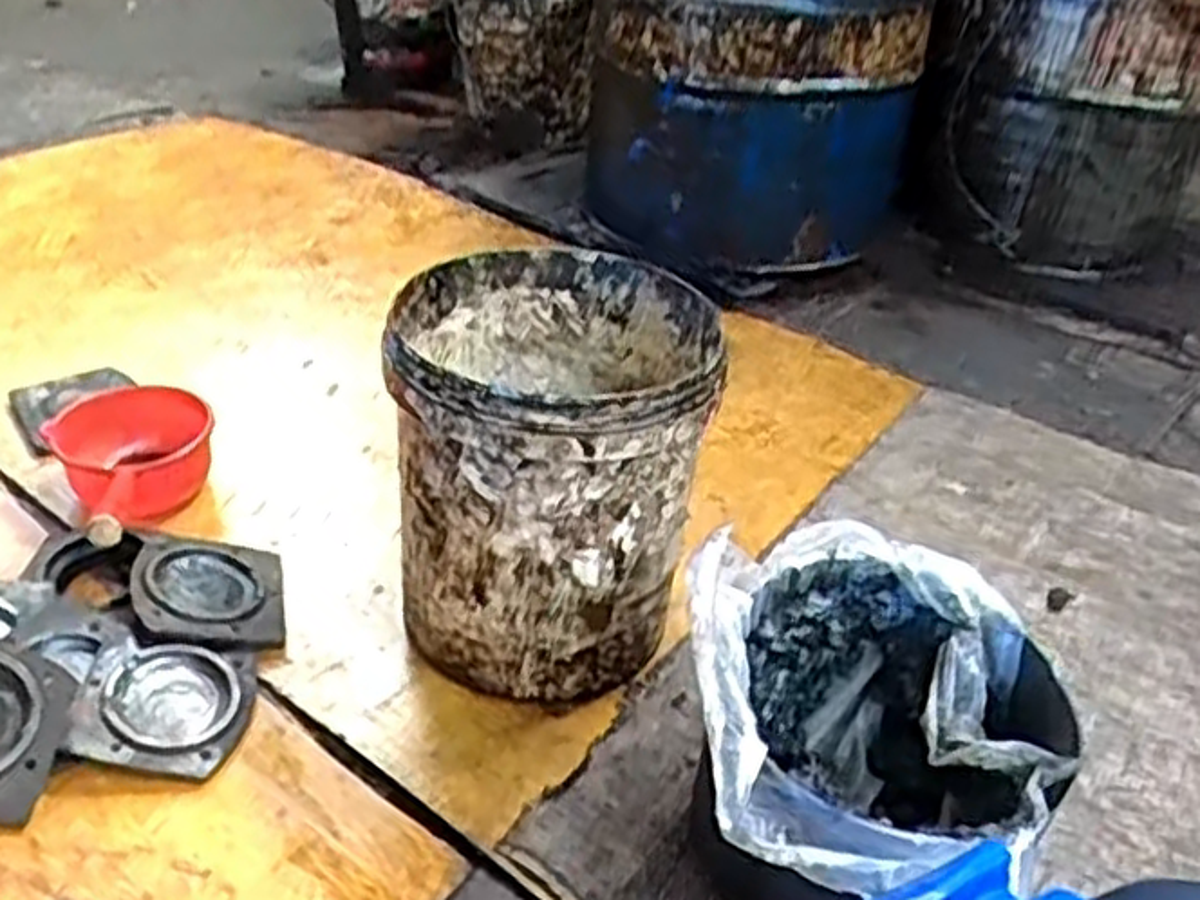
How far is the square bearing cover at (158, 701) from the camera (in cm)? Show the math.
Edges: (75, 693), (249, 723)
Physical span ≈ 15.8 cm
Span in pixels = √((249 − 75)² + (723 − 693)²) = 177 px
Focal length ≈ 1120 px
Distance from the camera = focal length × physical span / span in pixels = 1120 × 15.8 / 177 = 100.0 cm
